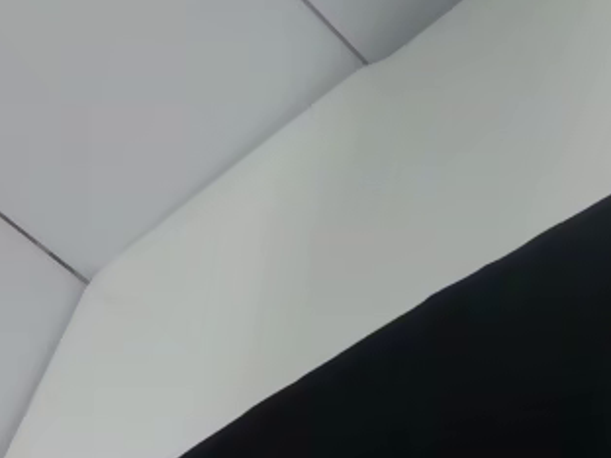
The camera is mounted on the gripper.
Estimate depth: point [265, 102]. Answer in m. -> It's about 1.01m away.
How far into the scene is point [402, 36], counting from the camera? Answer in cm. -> Point [402, 36] sits about 95cm away.
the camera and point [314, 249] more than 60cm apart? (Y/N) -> Y
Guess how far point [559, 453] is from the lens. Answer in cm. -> Looks like 47cm.
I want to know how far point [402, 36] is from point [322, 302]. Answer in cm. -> It's about 29cm.
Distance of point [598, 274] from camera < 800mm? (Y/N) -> Y
